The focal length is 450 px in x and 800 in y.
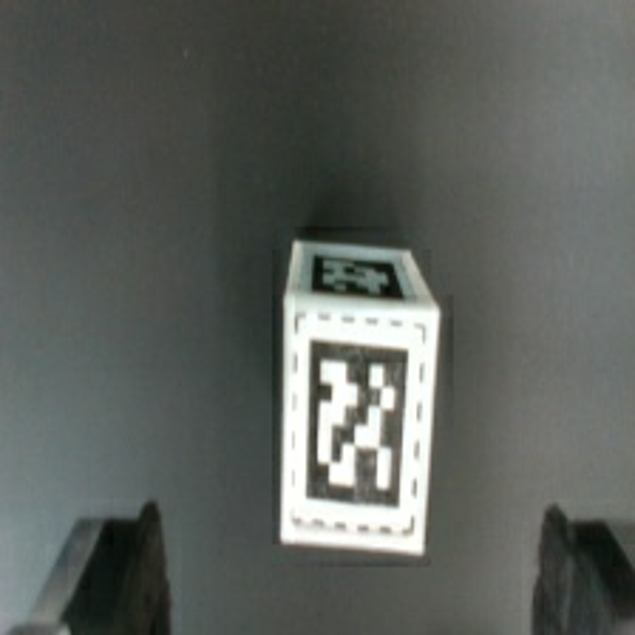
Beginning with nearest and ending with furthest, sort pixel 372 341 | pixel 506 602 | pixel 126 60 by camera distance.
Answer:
pixel 372 341 < pixel 126 60 < pixel 506 602

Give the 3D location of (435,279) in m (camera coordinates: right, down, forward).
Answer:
(0.030, -0.005, 0.118)

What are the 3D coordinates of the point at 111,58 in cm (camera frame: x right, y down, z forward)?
(-5.1, -3.5, 10.9)

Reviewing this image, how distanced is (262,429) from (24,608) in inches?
3.10

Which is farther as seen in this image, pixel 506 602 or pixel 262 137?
pixel 506 602

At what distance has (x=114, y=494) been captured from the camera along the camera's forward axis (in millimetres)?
127

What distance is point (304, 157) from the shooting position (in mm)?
113

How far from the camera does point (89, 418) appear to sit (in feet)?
0.405

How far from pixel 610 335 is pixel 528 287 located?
0.080 feet

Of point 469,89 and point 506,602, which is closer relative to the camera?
point 469,89

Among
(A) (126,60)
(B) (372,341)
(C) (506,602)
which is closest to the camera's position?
(B) (372,341)

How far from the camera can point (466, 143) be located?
0.372 feet

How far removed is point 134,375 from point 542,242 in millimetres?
110

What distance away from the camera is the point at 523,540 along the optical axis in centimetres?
13.0

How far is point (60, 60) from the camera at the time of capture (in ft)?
0.358

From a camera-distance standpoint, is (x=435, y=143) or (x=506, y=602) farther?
(x=506, y=602)

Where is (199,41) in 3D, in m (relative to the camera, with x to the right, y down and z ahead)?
(-0.030, -0.037, 0.109)

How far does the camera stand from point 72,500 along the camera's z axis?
127 millimetres

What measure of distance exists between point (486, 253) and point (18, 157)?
120mm

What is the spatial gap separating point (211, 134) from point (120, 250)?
3.0 centimetres

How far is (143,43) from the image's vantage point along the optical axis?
10.9 cm

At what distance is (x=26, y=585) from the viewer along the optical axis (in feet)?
0.431
